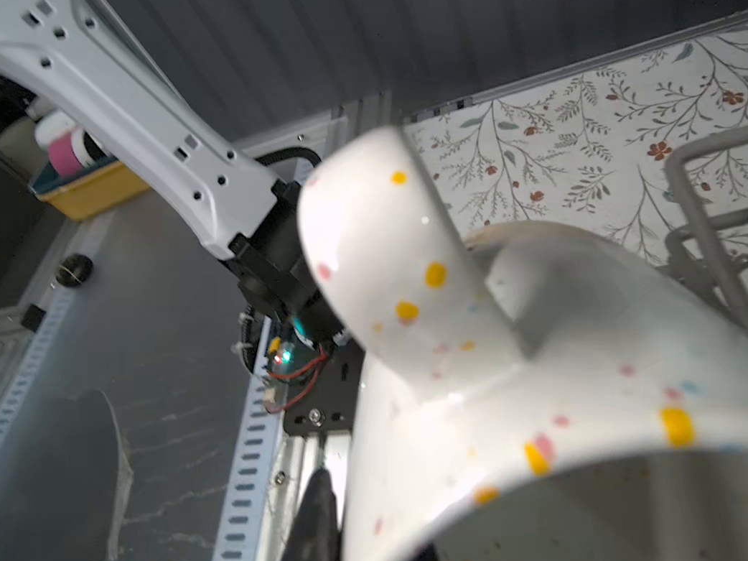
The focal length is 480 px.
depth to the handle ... 5.8 cm
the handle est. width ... 1.8 cm
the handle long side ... 3.5 cm
